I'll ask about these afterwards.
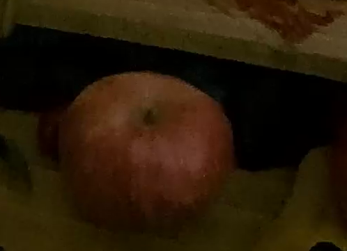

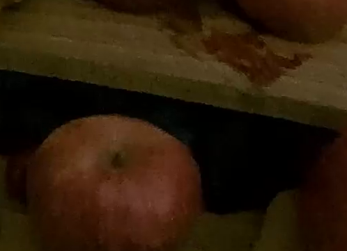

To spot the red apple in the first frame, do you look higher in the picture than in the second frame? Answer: Yes
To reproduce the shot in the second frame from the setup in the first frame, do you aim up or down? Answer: Up
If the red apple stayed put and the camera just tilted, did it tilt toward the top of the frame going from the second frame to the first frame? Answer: No
